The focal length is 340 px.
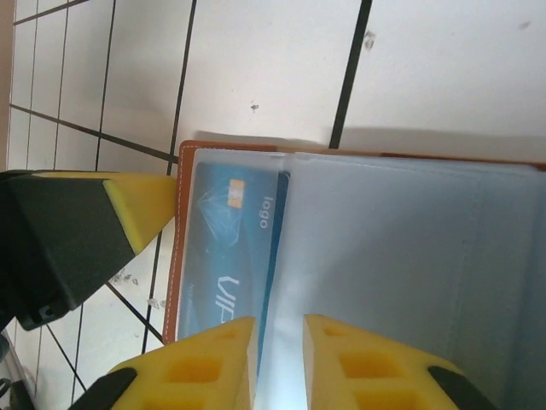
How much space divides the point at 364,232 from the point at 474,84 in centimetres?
4.8

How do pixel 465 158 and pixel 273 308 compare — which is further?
pixel 273 308

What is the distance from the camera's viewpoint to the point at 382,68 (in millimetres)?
103

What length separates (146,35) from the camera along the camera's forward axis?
200mm

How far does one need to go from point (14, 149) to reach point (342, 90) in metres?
0.479

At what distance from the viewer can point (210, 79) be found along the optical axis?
15.9cm

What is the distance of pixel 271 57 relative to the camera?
5.23 inches

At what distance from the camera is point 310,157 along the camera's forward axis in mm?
109

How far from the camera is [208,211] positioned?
14.2 centimetres

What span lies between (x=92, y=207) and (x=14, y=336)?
429 millimetres

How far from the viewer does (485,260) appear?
0.077 m

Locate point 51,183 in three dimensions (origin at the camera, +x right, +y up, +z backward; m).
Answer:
(-0.086, 0.010, -0.130)

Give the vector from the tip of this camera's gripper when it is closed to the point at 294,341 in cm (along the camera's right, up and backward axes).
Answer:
(0.5, -0.9, -1.7)

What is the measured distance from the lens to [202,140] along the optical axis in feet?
0.536

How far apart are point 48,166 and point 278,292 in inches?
12.60

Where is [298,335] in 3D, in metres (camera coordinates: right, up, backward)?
(0.008, -0.041, -0.110)

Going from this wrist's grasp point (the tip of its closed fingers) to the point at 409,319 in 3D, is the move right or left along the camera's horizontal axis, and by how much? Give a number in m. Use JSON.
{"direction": "right", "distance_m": 0.034}

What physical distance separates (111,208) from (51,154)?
0.241 m

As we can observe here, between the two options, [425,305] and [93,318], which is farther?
[93,318]

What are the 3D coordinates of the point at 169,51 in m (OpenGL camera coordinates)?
(-0.056, 0.086, -0.183)

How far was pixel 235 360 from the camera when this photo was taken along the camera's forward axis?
0.217 ft

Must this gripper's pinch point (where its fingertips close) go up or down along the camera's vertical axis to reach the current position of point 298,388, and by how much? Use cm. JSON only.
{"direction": "down", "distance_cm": 2.4}

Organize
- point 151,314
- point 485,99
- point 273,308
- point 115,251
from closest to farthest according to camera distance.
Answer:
point 485,99 → point 273,308 → point 115,251 → point 151,314

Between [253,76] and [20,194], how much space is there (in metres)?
0.102

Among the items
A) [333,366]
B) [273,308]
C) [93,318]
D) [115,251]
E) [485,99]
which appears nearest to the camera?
[333,366]

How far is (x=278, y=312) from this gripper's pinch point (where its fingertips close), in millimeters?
23

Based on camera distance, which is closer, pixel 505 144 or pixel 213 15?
pixel 505 144
